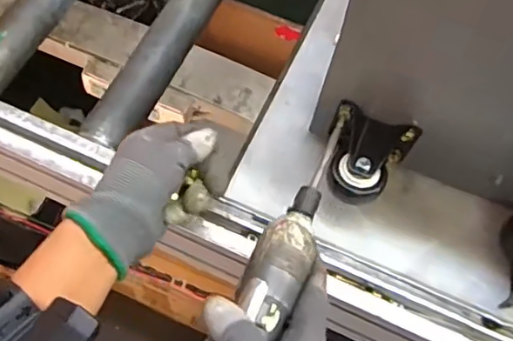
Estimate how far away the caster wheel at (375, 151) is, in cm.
48.1
